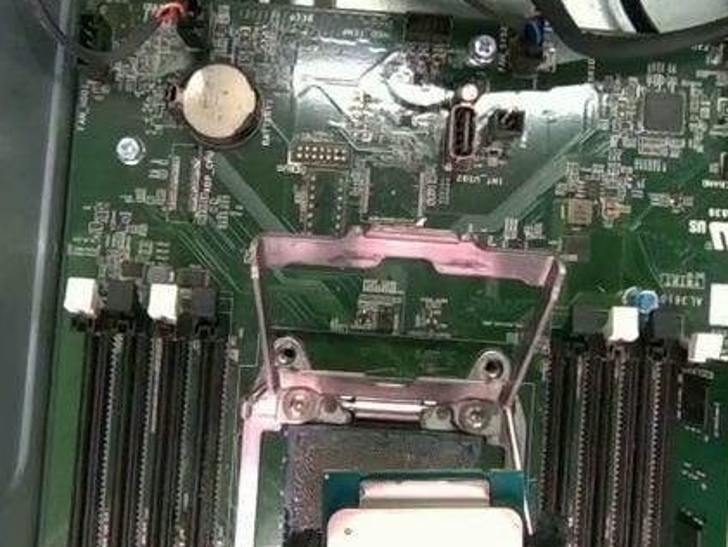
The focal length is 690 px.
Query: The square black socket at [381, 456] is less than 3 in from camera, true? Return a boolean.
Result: False
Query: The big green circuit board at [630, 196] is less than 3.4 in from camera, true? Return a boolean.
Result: False
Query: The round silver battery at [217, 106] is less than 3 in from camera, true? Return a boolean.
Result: False
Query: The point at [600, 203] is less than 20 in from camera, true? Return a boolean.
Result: True
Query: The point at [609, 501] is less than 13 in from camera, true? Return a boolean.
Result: True
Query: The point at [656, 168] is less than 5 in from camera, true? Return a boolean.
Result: False
